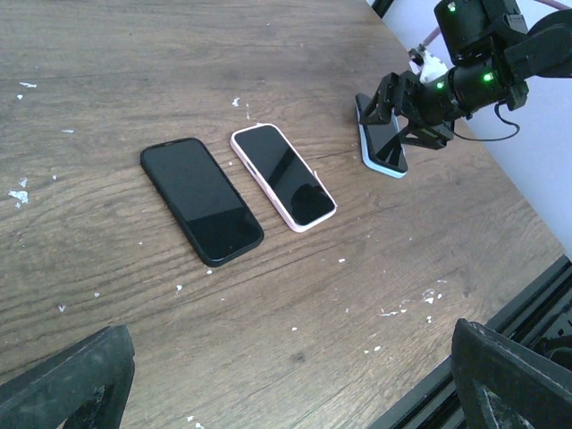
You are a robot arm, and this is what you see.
I need the distance from the fingertips to the phone at (211,212). I need it in mm. Approximately 288mm
How far should the end effector advance along its axis to be level with the pink case at (290,222)? I need it in mm. Approximately 295mm
